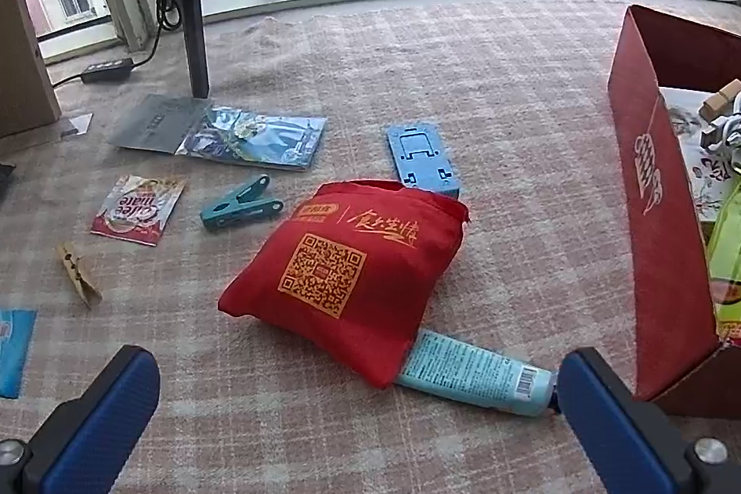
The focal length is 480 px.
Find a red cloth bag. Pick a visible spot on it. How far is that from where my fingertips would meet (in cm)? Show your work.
Where the fingertips would meet: at (361, 342), depth ≈ 12.9 cm
Red cloth bag: at (348, 272), depth ≈ 23.8 cm
Forward = object depth - fingertip depth = 23.8 - 12.9 = 10.9 cm
Right of the fingertips ≈ -0.5 cm
Down from the fingertips ≈ -0.5 cm
Total distance = sqrt(forward^2 + right^2 + down^2) = sqrt(10.9^2 + (-0.5)^2 + (-0.5)^2) = 10.9 cm
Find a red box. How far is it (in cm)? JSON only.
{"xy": [692, 371], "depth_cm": 16.8}
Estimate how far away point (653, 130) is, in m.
0.26
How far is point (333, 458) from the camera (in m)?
0.22
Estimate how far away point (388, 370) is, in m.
0.23
